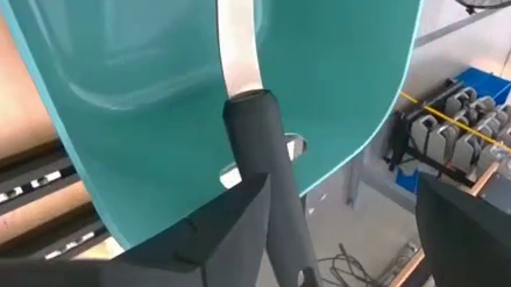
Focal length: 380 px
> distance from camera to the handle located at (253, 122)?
169mm.
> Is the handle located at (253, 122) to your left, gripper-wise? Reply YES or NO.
YES.
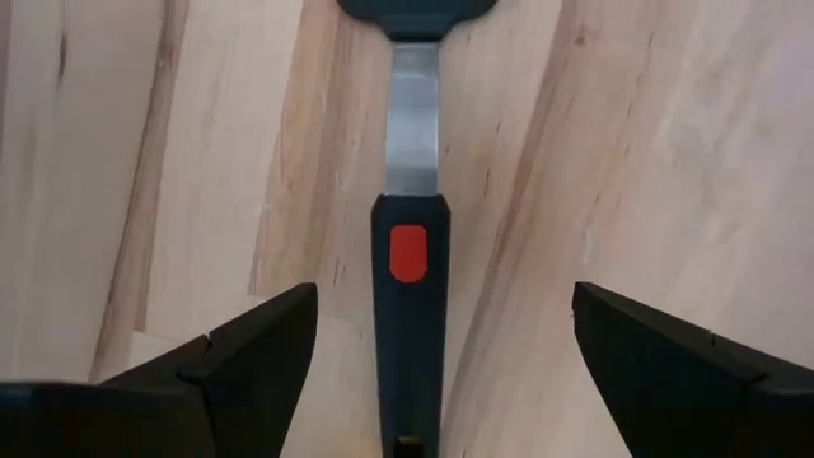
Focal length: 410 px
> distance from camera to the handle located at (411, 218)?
131mm.
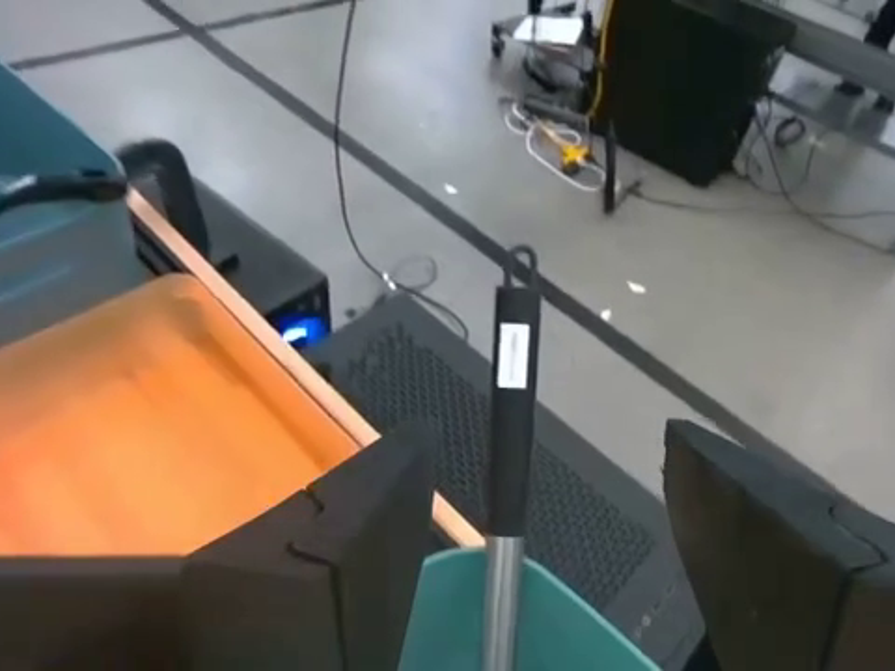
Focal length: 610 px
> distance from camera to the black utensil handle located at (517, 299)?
262mm.
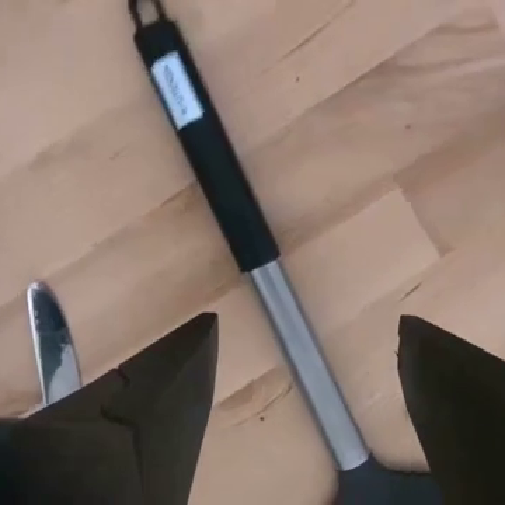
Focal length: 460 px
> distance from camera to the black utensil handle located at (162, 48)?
181mm.
